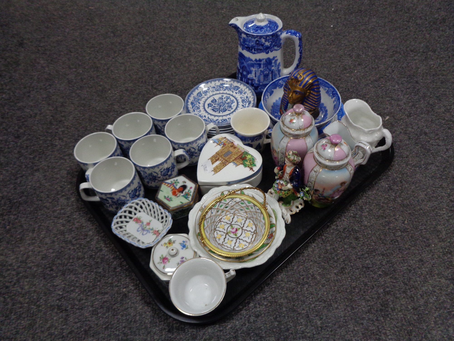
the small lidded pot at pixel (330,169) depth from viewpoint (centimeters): 77.4
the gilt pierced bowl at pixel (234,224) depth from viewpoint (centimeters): 83.5
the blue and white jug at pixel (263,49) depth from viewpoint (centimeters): 94.5
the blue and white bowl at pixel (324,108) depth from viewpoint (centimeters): 97.0
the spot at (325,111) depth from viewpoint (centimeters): 96.6
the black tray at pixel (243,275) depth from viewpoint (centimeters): 80.7
